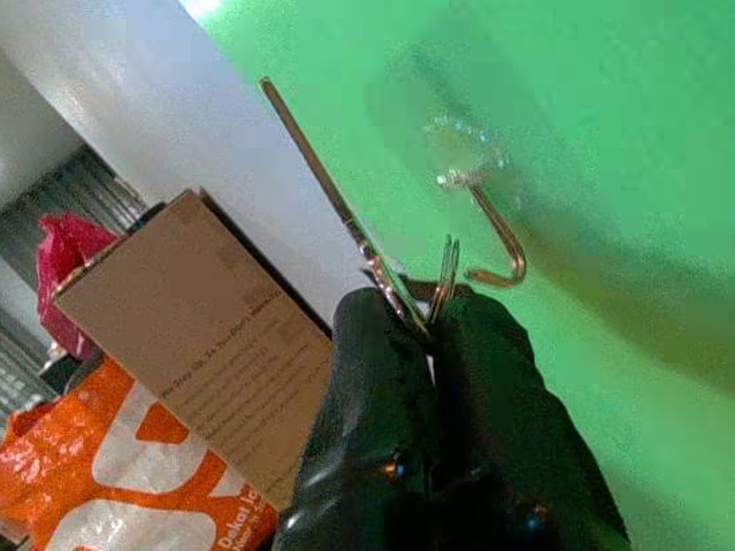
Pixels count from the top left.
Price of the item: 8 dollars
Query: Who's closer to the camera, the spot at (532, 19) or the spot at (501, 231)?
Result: The spot at (532, 19)
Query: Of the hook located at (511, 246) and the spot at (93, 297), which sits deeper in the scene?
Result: The spot at (93, 297)
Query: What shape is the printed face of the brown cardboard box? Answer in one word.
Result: Rectangular
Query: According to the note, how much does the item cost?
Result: The item costs 8 dollars.
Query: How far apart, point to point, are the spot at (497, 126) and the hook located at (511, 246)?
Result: 2.9 cm
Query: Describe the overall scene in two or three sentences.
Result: Two dark gripper fingers hold a thin, bent piece of metal over a green surface, with another hooked metal piece attached to something clear nearby. To the left are a brown cardboard box with printed text, an orange and white plastic bag, and something pinkish-red. A pale surface runs alongside the green area.
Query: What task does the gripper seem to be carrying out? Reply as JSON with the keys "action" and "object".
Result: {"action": "holding", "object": "thin bent metal piece"}
